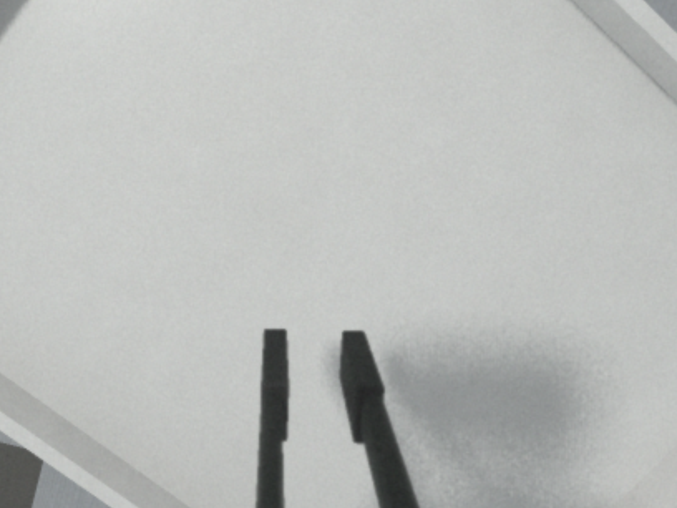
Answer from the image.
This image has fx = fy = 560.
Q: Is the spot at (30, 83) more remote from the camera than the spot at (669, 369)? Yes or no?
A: no
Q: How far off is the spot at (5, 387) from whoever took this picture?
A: 18.0cm
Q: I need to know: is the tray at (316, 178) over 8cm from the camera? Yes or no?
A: yes
